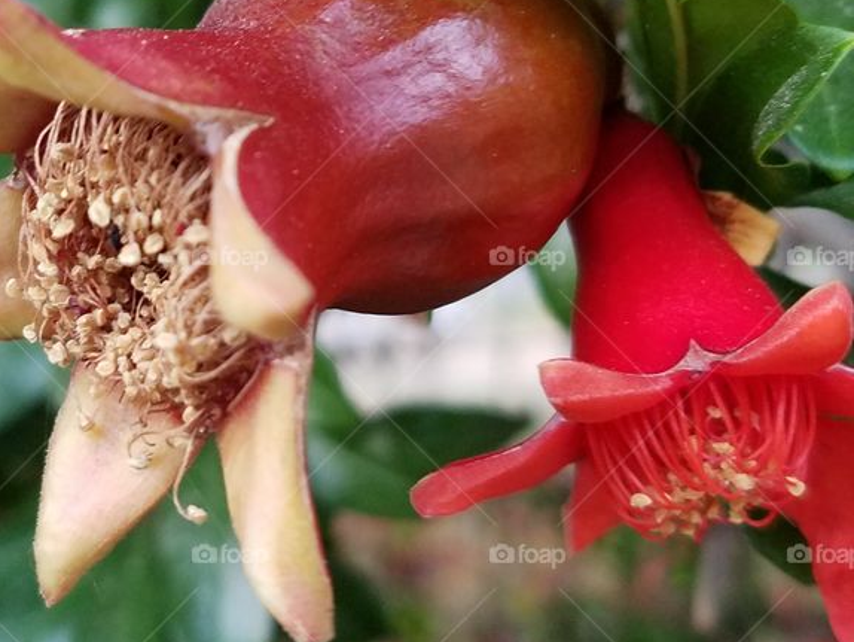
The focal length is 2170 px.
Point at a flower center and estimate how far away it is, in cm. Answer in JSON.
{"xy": [130, 271], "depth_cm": 15.7}
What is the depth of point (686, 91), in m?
0.164
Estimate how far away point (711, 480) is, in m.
0.153
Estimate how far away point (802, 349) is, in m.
0.140
